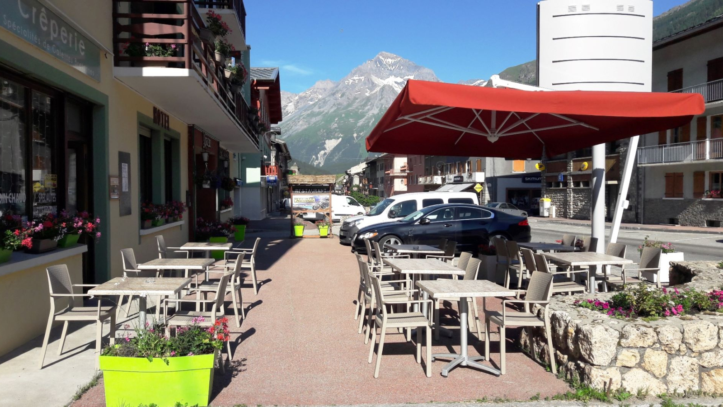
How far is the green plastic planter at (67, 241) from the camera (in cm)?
644.1
